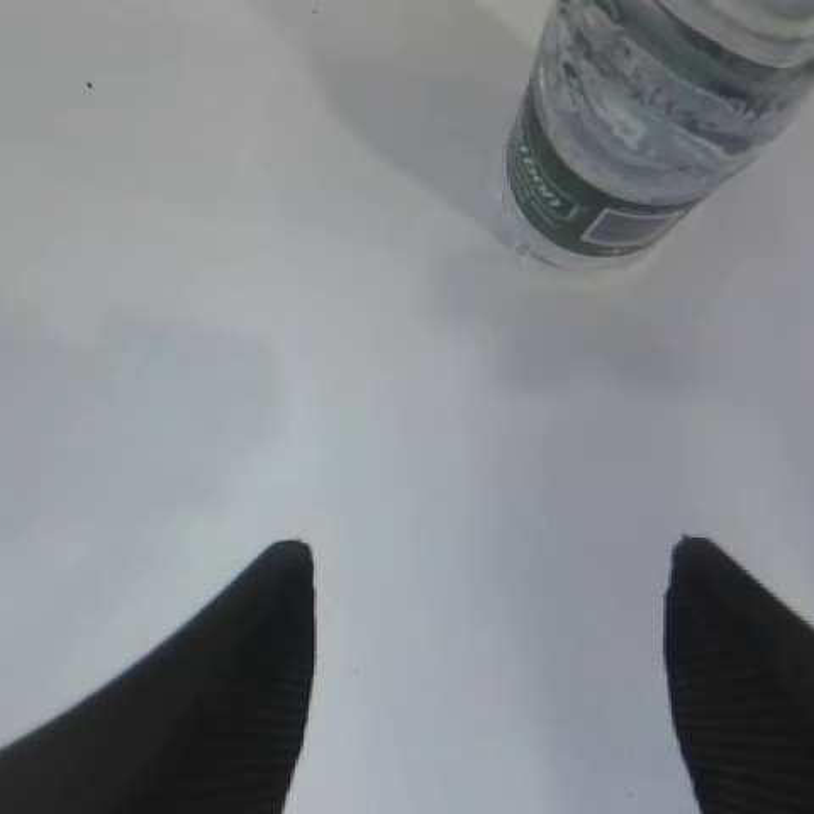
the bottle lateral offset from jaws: right 0.032 m
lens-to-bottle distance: 0.162 m
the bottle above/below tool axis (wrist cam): up 0.066 m
